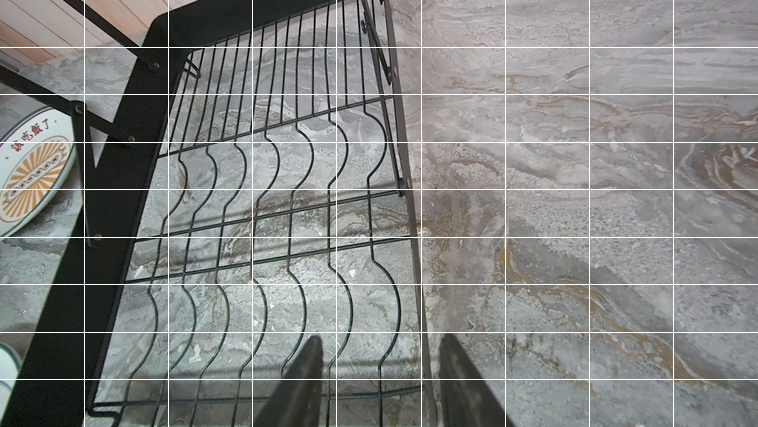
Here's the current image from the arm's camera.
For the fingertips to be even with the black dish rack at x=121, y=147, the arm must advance 216 millimeters.
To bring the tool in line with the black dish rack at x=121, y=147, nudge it left.
